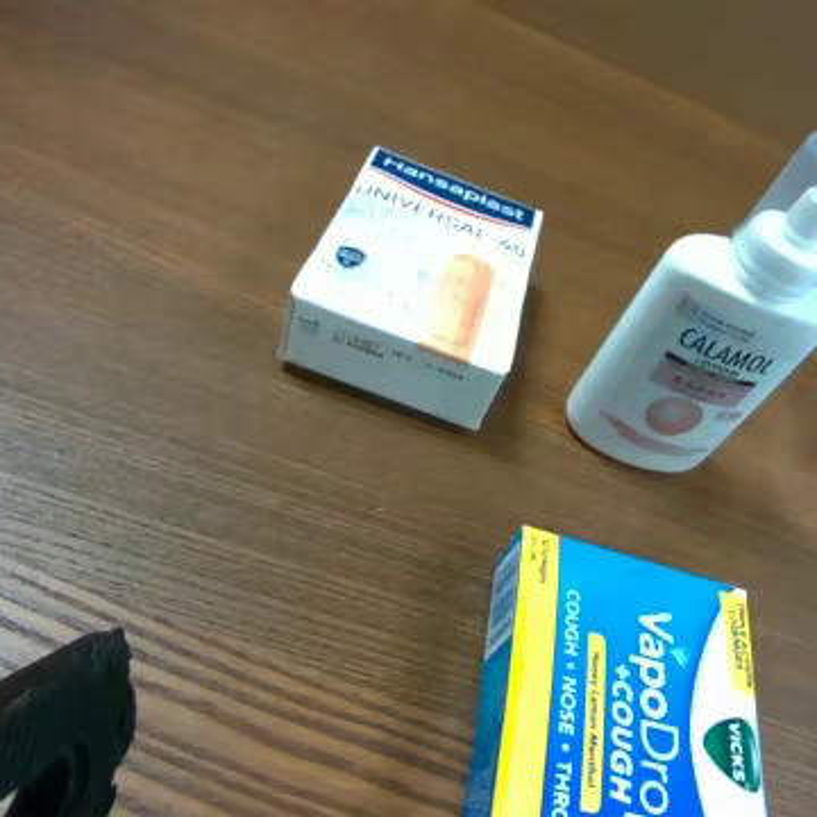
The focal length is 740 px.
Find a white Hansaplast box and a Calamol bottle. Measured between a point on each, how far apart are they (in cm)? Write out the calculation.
White Hansaplast box: at (402, 325), depth ≈ 25.5 cm
Calamol bottle: at (725, 321), depth ≈ 23.9 cm
Offset in the image plane ≈ 10.6 cm
Depth offset = 25.5 − 23.9 = 1.6 cm
Total distance = √(offset in the image plane² + depth offset²) = √(10.6² + 1.6²) = 10.7 cm
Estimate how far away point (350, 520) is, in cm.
24.6
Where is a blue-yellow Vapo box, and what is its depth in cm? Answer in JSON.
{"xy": [618, 695], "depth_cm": 20.4}
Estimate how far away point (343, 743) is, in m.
0.202
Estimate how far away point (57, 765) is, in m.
0.081
